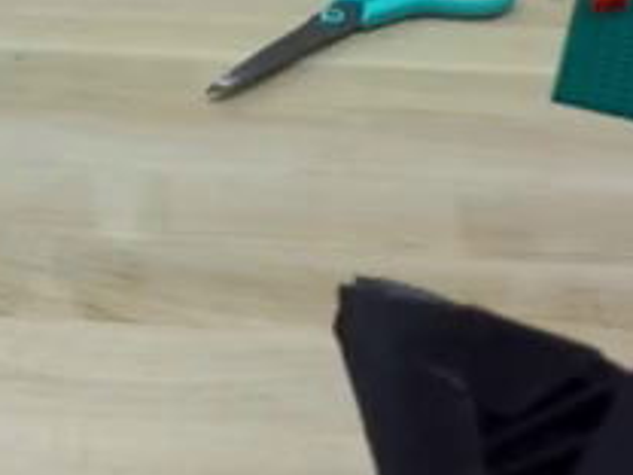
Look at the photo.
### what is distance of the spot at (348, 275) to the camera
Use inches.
About 17.0 inches.

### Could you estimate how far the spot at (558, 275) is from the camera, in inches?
It's roughly 17.7 inches from the lens.

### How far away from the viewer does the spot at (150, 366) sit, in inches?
Roughly 15.0 inches.

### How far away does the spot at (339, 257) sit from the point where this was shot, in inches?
About 17.3 inches from the camera.

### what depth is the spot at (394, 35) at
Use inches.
Roughly 22.7 inches.

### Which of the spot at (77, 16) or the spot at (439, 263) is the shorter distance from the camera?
The spot at (439, 263) is nearer the lens.

